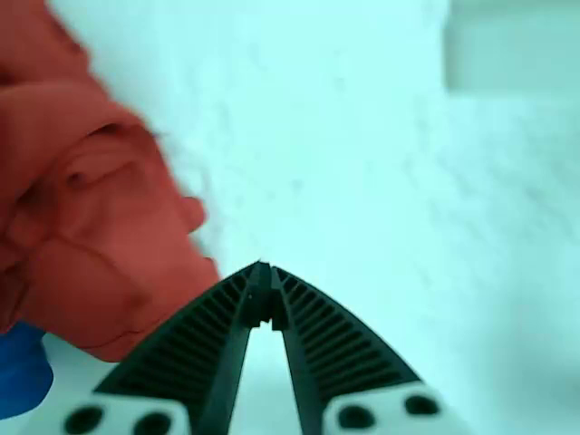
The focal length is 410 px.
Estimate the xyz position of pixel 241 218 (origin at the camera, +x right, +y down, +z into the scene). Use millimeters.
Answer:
(-27, 1, 229)

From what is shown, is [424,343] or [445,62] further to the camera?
[424,343]

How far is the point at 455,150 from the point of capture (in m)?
0.214

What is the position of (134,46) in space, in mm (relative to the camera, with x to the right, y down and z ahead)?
(-76, -84, 203)

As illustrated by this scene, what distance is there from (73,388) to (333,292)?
0.605ft

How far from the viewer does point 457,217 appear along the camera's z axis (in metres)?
0.226

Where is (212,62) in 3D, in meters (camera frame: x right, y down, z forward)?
(-0.038, -0.077, 0.204)

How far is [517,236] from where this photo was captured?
229 mm

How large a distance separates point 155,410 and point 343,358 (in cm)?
4.0

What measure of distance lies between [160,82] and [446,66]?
142mm

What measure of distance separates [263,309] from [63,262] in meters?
0.110

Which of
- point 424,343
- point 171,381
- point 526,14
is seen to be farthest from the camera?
point 424,343

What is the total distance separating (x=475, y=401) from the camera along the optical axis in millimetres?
264

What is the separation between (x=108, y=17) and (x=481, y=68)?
0.183 metres

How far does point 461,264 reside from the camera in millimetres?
235

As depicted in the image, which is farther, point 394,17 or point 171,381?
point 394,17

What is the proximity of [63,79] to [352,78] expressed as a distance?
13.7 centimetres

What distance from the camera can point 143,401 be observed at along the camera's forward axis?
0.244ft

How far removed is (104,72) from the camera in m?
0.207

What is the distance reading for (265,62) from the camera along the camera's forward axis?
0.203 m

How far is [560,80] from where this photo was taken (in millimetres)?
202

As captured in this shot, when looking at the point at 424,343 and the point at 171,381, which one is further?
the point at 424,343

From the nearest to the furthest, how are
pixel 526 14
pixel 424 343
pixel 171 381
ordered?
pixel 171 381 < pixel 526 14 < pixel 424 343
